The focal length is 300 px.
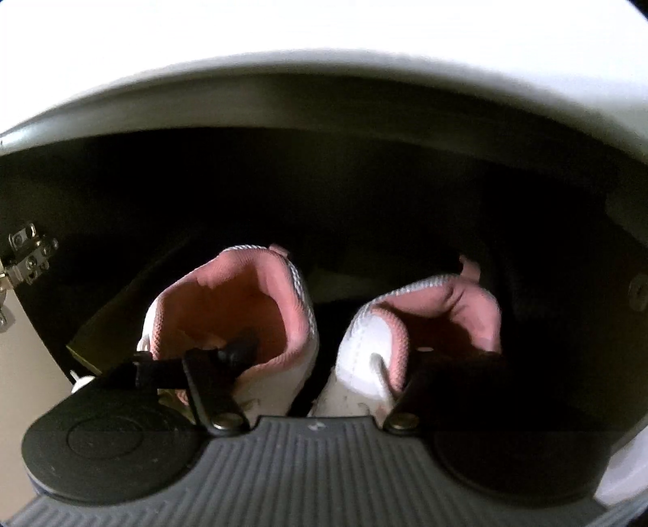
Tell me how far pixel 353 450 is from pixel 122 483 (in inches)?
1.74

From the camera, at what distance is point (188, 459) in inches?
1.73

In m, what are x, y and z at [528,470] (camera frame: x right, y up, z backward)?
(0.038, -0.037, -0.037)

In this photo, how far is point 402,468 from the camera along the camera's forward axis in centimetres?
4.5

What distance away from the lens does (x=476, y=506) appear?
3.3 cm

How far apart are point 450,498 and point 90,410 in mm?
75

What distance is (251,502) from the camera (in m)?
0.04

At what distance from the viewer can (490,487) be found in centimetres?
3.6

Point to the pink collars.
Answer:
[227, 300]

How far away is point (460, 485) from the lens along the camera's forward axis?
3.8cm

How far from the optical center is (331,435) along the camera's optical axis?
0.180 ft

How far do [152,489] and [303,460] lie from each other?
28 mm

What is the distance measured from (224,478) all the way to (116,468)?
0.02 meters

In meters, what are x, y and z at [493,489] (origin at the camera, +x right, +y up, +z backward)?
(0.028, -0.037, -0.035)

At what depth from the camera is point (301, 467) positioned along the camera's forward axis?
1.80 inches
